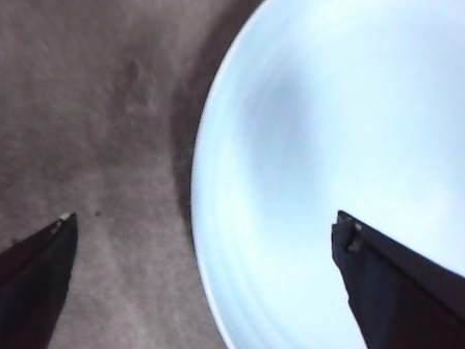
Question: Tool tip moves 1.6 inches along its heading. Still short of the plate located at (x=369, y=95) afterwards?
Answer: yes

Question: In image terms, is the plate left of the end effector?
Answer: no

